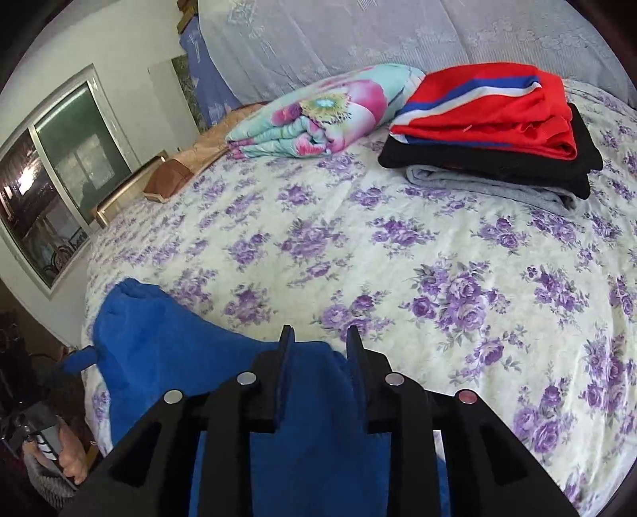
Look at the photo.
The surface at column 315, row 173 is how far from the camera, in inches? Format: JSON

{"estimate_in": 13.8}

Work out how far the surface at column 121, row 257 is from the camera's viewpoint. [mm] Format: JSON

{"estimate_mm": 433}

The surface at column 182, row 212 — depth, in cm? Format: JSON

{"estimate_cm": 45.2}

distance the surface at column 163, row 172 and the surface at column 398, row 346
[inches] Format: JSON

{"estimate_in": 34.1}

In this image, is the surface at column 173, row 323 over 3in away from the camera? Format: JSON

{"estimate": true}

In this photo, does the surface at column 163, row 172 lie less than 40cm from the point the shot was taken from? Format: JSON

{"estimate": false}

